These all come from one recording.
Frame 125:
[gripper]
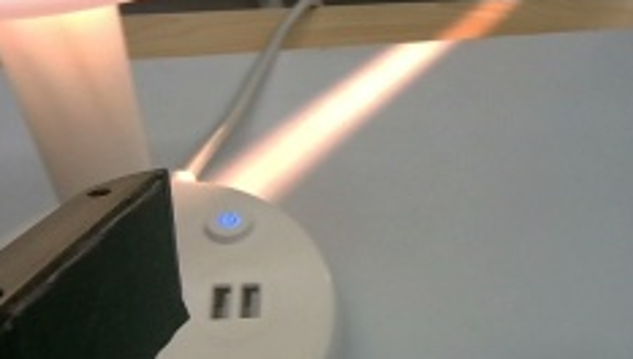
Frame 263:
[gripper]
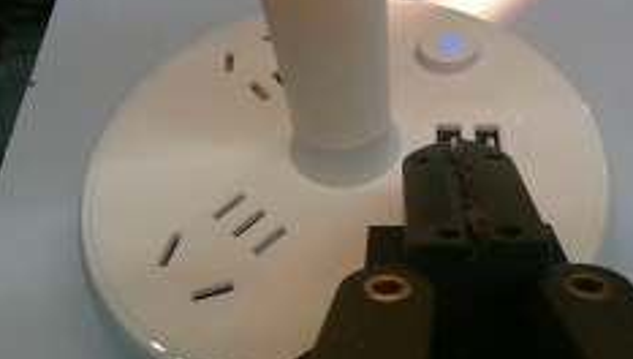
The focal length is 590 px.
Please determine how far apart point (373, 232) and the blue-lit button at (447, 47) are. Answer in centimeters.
7.2
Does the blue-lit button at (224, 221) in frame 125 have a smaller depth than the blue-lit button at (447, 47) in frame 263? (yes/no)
No.
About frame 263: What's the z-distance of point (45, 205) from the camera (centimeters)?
17.8
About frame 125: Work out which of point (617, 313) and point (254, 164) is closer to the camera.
point (617, 313)
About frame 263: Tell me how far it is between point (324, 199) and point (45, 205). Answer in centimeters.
9.4
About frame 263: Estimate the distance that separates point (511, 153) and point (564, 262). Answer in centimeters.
4.9
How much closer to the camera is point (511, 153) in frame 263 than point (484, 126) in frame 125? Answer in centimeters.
18.2
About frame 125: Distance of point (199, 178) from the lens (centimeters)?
27.7
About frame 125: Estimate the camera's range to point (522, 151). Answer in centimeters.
29.4
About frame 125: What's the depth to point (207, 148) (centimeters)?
27.0
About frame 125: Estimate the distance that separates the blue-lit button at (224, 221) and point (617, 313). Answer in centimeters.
15.5
